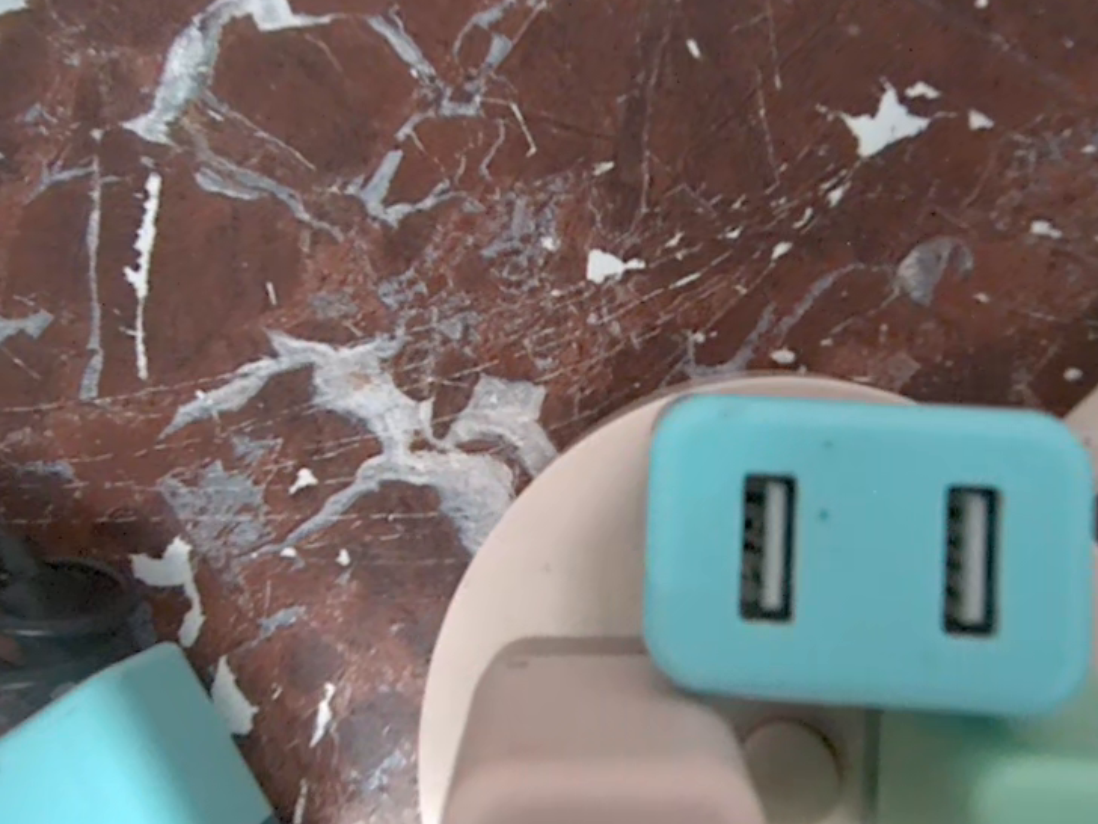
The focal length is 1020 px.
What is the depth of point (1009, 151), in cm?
16.4
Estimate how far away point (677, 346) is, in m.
0.17
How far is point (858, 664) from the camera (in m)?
0.09
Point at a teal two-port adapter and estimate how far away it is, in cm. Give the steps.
Pixel: (871, 544)
Endpoints: (646, 543), (1092, 566)
Span in the image = sqrt((1092 - 646)^2 + (566 - 543)^2) = 447 px
True span ≈ 4.0 cm
Distance from the camera = focal length * true span / span in the image = 1020 * 4.0 / 447 = 9.1 cm
